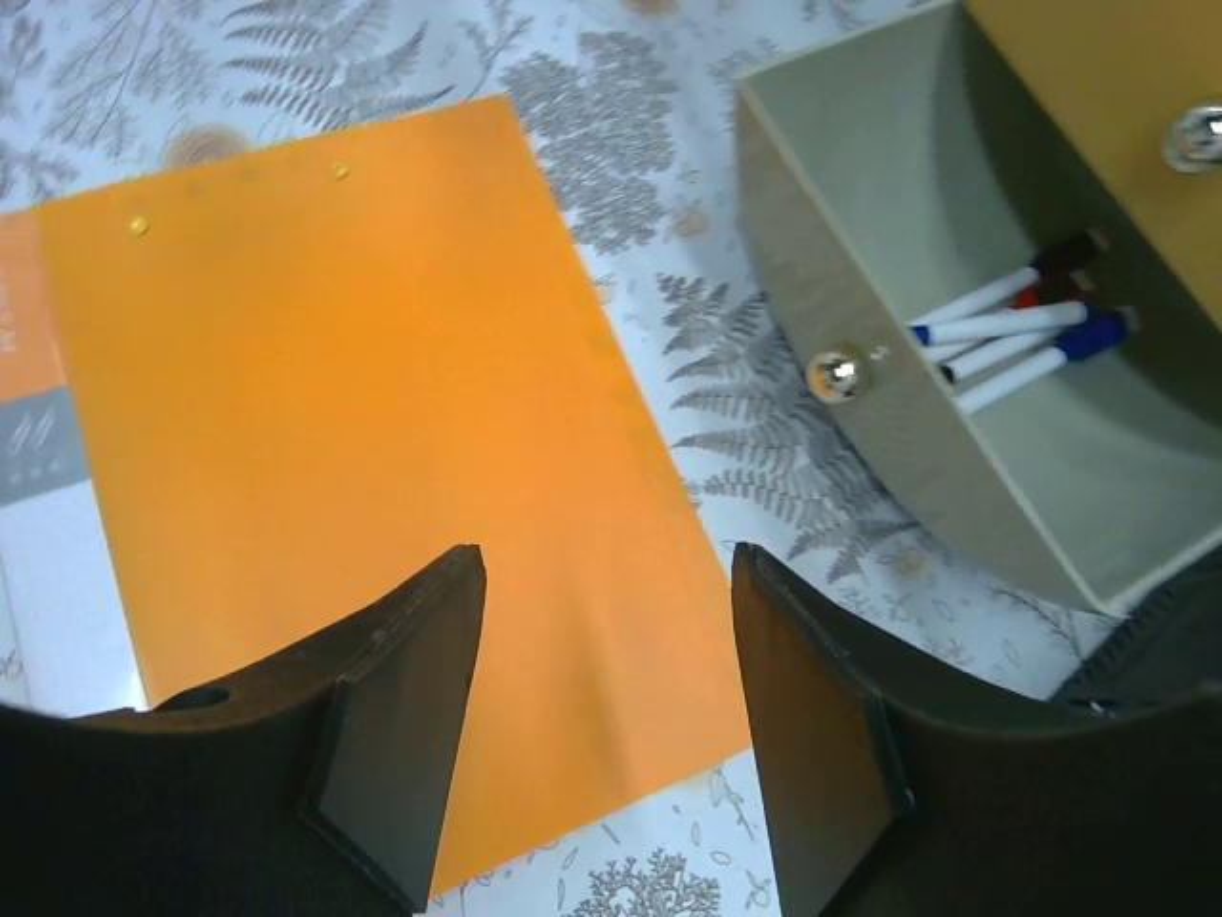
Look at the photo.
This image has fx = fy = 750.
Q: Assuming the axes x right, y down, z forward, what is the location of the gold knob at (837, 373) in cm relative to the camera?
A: [8.1, -3.3, 26.8]
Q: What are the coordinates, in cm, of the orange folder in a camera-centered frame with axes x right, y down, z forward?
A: [-11.0, -4.1, 31.0]
